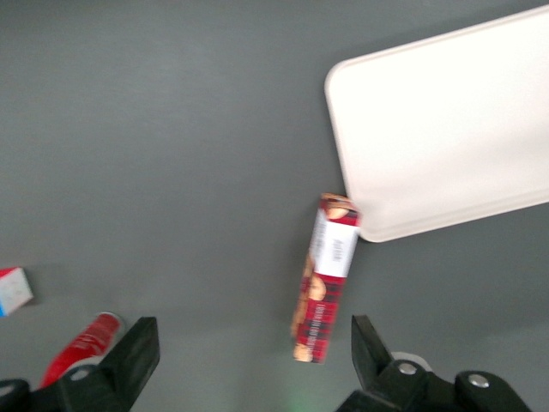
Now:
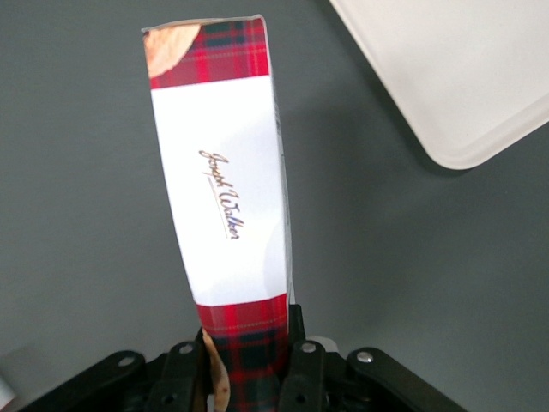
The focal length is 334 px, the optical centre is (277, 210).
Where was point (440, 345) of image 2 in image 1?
[345, 332]
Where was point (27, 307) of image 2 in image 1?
[112, 239]
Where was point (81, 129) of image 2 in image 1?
[194, 150]
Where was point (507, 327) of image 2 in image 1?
[382, 332]
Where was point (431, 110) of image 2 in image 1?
[383, 209]
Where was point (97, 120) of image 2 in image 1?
[206, 149]
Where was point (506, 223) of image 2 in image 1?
[399, 277]
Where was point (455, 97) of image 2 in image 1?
[396, 207]
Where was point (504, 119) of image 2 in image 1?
[415, 226]
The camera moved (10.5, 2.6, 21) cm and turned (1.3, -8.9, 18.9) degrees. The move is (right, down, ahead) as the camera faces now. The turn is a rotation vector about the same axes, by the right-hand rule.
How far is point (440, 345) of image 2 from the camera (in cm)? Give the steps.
Match in image 1: (345, 332)
Lens distortion: small
With the camera's turn undone = (345, 332) rotated by (-1.3, 8.9, -18.9) degrees = (441, 308)
Disparity in y = 308 - 345 = -37 px
Pixels from centre = 308 - 210 = 98 px
Depth = (focal length · move down - pixels from centre · move ahead) / disparity = (334 · 2.6 - 98 · 21) / (-37) = (868.4 - 2058) / (-37) = -1189.6 / (-37) = 32.2 cm
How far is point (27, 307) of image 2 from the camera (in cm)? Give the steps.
Match in image 1: (112, 239)
Lens distortion: small
With the camera's turn undone = (112, 239) rotated by (-1.3, 8.9, -18.9) degrees = (189, 286)
Disparity in x = 189 - 27 = 162 px
Pixels from centre = 189 - 277 = -88 px
Depth = (focal length · move right - pixels from centre · move ahead) / disparity = (334 · 10.5 - (-88) · 21) / 162 = (3507 - (-1848)) / 162 = 5355 / 162 = 33.1 cm
